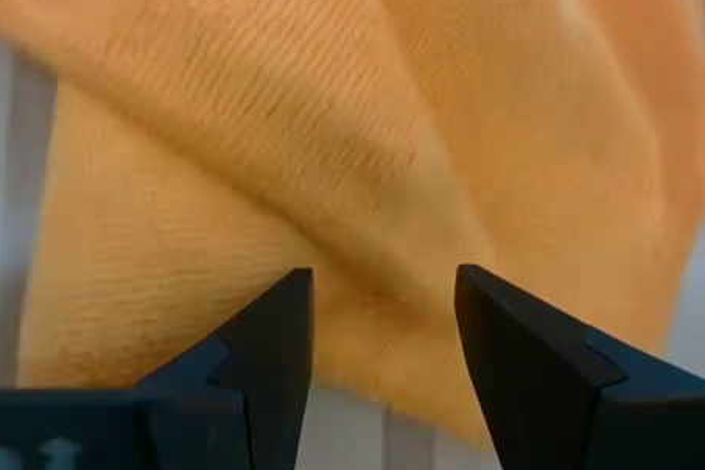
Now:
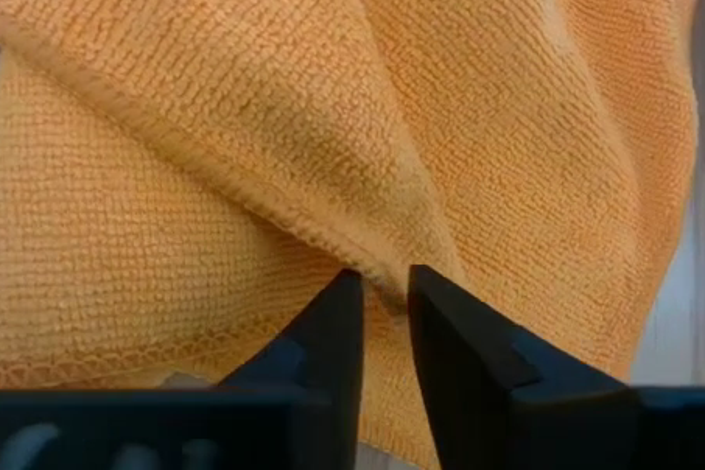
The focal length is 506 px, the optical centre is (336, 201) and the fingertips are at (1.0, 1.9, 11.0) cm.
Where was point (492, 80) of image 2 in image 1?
[512, 64]
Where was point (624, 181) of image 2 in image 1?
[649, 153]
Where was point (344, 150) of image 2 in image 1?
[369, 143]
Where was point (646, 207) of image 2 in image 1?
[672, 178]
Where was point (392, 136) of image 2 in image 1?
[415, 125]
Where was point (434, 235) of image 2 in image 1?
[461, 218]
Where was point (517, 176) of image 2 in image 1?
[541, 156]
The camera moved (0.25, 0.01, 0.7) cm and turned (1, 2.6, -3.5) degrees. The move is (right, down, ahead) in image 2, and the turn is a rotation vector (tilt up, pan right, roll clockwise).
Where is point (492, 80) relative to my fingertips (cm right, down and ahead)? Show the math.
Match in image 1: (512, 64)
Lens distortion: small
Without the rotation = (512, 64) rotated by (-1, -2.6, 3.5) degrees = (494, 85)
Shift in y = 85 - 80 = 5 px, too small to triangulate
Depth ≈ 12.3 cm
Right of the camera = (x - centre x) × depth / focal length = (492 - 336) × 12.3 / 506 = 3.8 cm
Down from the camera = (y - centre y) × depth / focal length = (80 - 201) × 12.3 / 506 = -2.9 cm
Offset = (right, down, depth) - fingertips = (3.8, -2.9, 12.3) - (1.0, 1.9, 11.0) = (2.8, -4.8, 1.3) cm
If I closed now, would that point be between the fingertips? no
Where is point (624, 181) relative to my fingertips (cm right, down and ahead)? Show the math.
Match in image 1: (649, 153)
Lens distortion: small
Without the rotation = (649, 153) rotated by (-1, -2.6, 3.5) degrees = (620, 181)
Shift in x = 620 - 624 = -4 px, too small to triangulate
Depth ≈ 14.3 cm
Right of the camera = (x - centre x) × depth / focal length = (624 - 336) × 14.3 / 506 = 8.1 cm
Down from the camera = (y - centre y) × depth / focal length = (181 - 201) × 14.3 / 506 = -0.6 cm
Offset = (right, down, depth) - fingertips = (8.1, -0.6, 14.3) - (1.0, 1.9, 11.0) = (7.1, -2.5, 3.3) cm
If I closed now, would that point be between the fingertips? no
